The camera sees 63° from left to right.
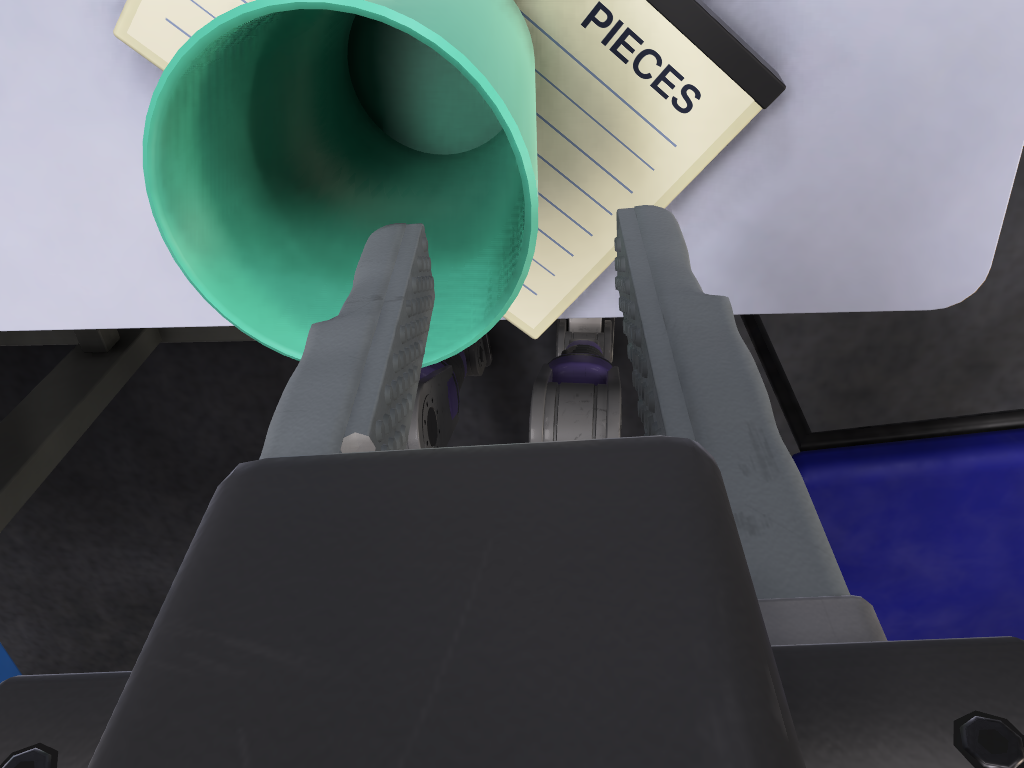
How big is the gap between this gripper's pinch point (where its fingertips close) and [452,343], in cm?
4.9

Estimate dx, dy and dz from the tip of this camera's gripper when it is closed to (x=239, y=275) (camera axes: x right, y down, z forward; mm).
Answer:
(-74, -2, 52)

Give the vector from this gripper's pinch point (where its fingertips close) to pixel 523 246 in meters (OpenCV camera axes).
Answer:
(0.001, -0.006, 0.026)

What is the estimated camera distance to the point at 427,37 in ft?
0.549

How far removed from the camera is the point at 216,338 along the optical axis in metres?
1.281

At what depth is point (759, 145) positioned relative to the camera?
0.321 meters

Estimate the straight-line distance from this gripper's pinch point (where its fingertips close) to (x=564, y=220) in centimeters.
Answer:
16.6

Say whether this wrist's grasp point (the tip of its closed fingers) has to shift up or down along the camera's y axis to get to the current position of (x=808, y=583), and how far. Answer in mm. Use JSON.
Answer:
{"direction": "down", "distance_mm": 45}

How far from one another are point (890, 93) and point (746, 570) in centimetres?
31.3

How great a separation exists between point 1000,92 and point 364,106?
0.759 feet

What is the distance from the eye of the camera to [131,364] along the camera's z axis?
3.975 feet

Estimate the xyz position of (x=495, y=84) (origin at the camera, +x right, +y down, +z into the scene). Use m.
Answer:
(-0.004, -0.064, 0.176)

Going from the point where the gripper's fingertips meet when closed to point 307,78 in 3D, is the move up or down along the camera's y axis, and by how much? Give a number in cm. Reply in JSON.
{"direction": "up", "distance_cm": 7.1}

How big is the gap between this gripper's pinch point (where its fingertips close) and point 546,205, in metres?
0.164

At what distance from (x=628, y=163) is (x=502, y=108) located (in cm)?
14.6

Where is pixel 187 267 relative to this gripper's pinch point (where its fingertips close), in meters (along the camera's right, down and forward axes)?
(-0.082, -0.003, 0.038)

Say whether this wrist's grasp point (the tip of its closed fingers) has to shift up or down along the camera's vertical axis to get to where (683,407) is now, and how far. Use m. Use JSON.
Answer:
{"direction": "down", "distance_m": 0.029}

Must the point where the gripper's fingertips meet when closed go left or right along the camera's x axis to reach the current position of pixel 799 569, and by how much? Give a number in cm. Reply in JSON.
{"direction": "right", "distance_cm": 2.6}

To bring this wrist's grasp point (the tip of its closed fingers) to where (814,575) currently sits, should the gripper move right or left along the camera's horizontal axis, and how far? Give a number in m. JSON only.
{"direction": "right", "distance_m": 0.027}

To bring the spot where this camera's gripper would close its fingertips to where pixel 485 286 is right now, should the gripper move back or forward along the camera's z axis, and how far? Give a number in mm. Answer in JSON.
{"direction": "forward", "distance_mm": 52}
